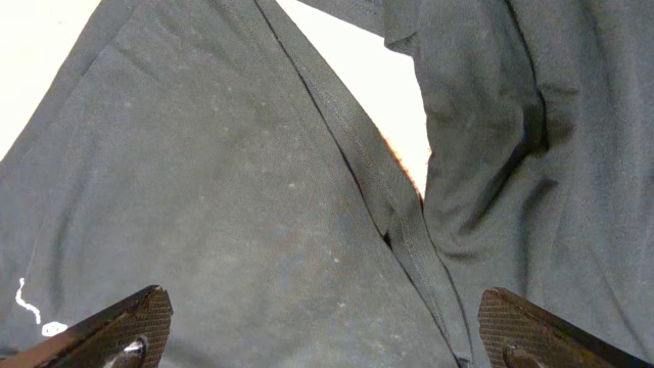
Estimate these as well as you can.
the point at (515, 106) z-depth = 19.2 cm
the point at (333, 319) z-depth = 29.2 cm
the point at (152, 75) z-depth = 25.9 cm
